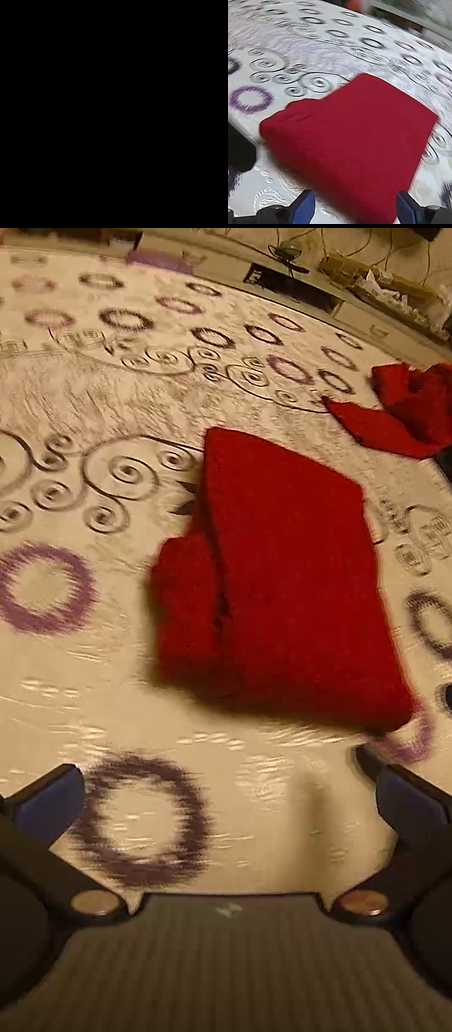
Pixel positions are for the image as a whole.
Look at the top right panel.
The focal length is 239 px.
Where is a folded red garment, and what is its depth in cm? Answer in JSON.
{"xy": [351, 141], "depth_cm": 22.7}
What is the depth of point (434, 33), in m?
1.78
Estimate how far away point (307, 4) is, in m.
0.72
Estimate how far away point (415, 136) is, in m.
0.27
